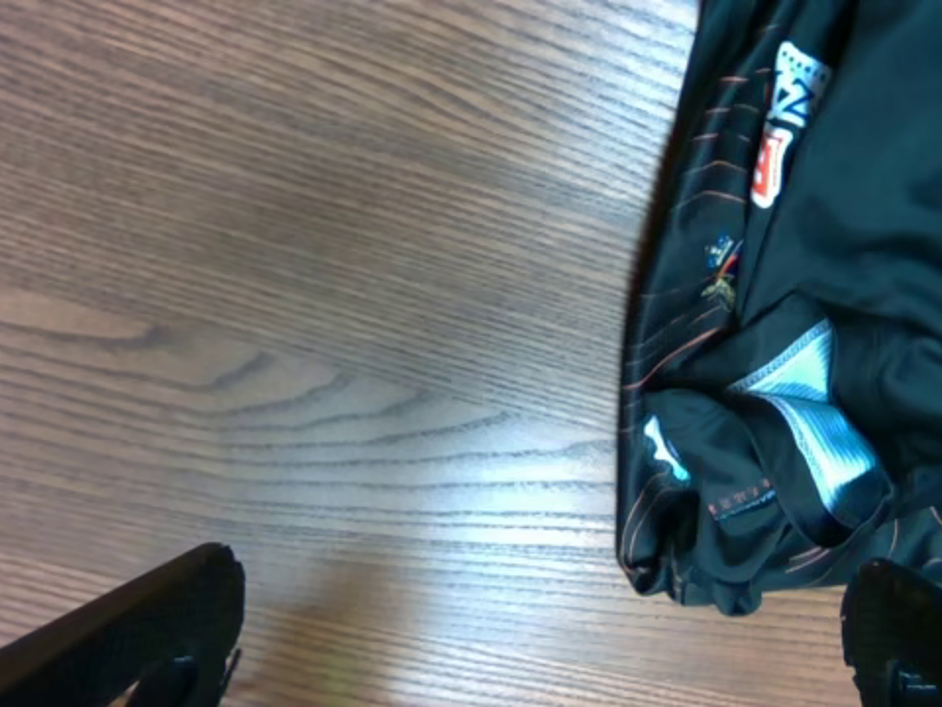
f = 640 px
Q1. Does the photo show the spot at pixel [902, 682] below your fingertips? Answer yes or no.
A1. yes

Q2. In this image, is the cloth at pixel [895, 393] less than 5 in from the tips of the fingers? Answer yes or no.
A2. no

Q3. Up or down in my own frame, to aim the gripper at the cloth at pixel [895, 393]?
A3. down

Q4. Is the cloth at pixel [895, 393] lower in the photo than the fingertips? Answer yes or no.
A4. no

